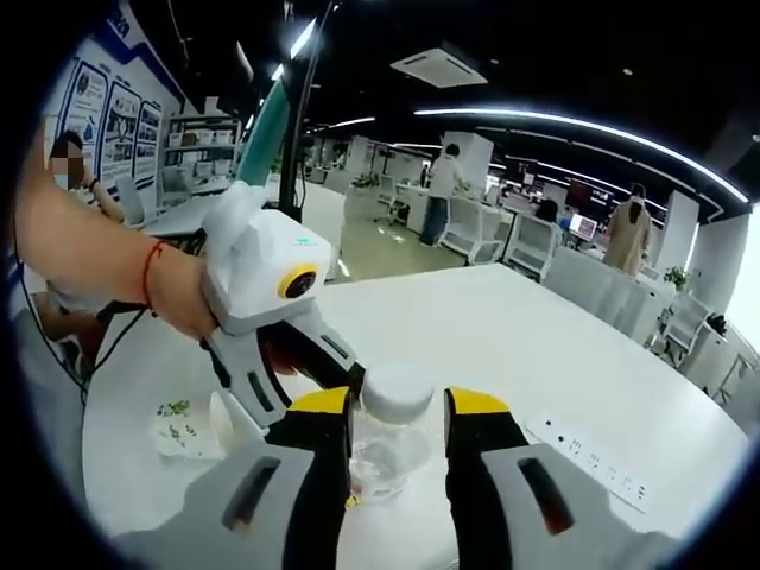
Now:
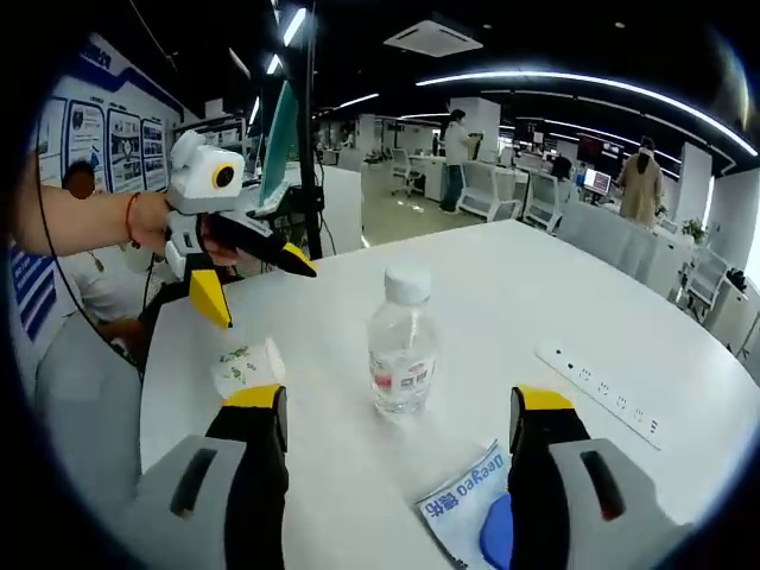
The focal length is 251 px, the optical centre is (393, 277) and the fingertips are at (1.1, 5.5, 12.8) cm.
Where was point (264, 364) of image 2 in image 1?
[205, 433]
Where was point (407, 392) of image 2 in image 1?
[381, 497]
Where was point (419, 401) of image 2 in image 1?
[394, 497]
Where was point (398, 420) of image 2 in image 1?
[367, 508]
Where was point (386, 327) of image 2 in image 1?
[364, 440]
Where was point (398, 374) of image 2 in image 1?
[371, 487]
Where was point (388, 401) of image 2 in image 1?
[359, 499]
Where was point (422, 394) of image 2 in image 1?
[398, 492]
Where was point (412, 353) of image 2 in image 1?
[392, 471]
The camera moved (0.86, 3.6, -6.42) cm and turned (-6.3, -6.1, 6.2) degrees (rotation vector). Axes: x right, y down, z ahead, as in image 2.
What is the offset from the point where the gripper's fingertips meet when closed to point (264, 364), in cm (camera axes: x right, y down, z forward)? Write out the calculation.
In image 1: (205, 433)
Lens distortion: too large to triangulate
Depth ~ 22.7 cm
Right of the camera ~ -13.6 cm
Down from the camera ~ 9.2 cm
From the fingertips = (right, down, depth) - fingertips = (-13.6, 9.2, 22.7) - (1.1, 5.5, 12.8) = (-14.7, 3.7, 9.9) cm
Between the fingers? no
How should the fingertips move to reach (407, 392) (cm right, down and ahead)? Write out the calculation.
In image 1: (381, 497)
Lens distortion: too large to triangulate
Depth ~ 20.0 cm
Right of the camera ~ 1.2 cm
Down from the camera ~ 10.0 cm
From the fingertips = (right, down, depth) - fingertips = (1.2, 10.0, 20.0) - (1.1, 5.5, 12.8) = (0.1, 4.5, 7.2) cm
Between the fingers? no
